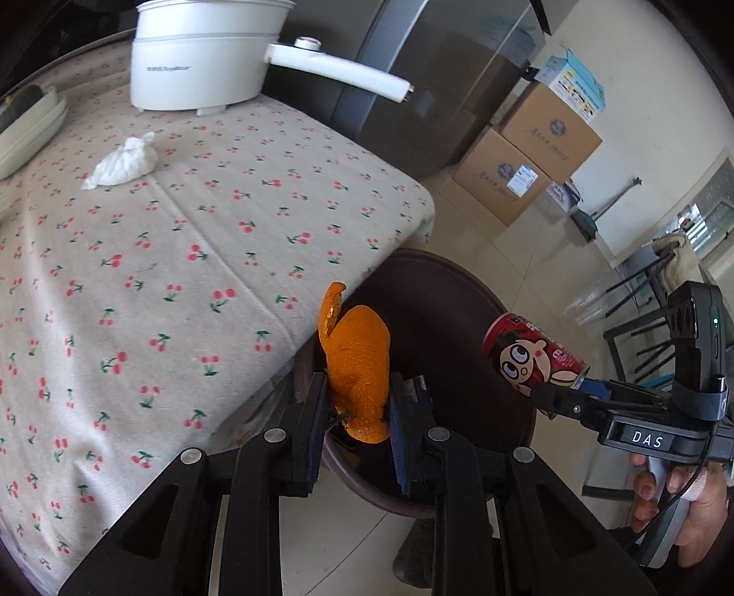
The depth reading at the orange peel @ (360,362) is 111 mm.
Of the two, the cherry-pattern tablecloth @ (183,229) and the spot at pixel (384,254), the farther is the spot at pixel (384,254).
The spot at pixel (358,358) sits 112 mm from the camera.
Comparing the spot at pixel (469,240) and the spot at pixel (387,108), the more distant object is the spot at pixel (469,240).
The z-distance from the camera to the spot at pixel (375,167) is 313 mm.
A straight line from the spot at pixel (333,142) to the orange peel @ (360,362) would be 314 mm long.
